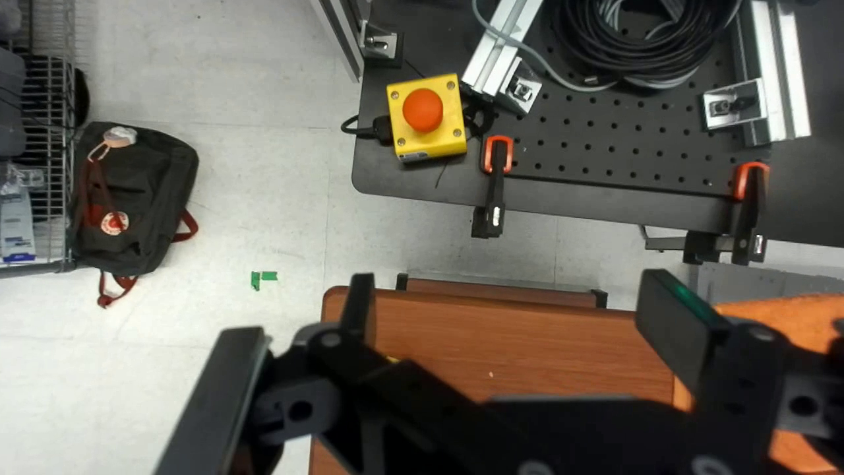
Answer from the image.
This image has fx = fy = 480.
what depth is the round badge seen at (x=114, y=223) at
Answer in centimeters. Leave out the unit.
122.3
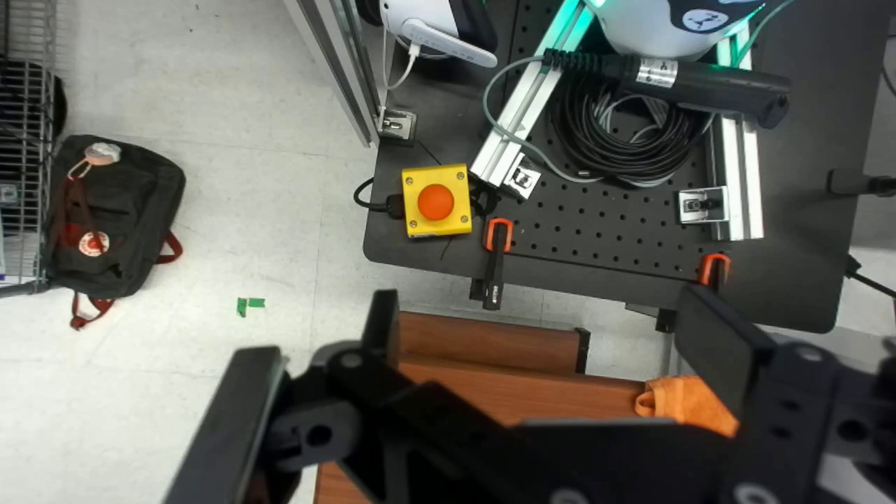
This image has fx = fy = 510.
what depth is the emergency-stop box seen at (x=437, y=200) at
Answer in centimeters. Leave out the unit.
53.9
